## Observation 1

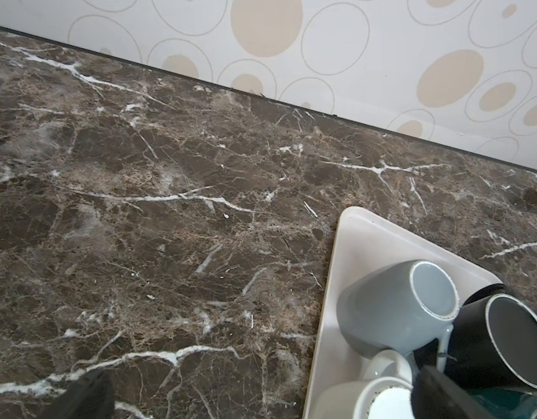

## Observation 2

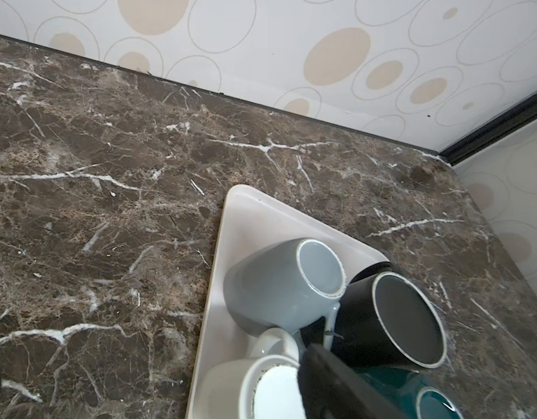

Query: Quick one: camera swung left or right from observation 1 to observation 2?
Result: right
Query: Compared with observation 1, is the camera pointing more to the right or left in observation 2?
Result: right
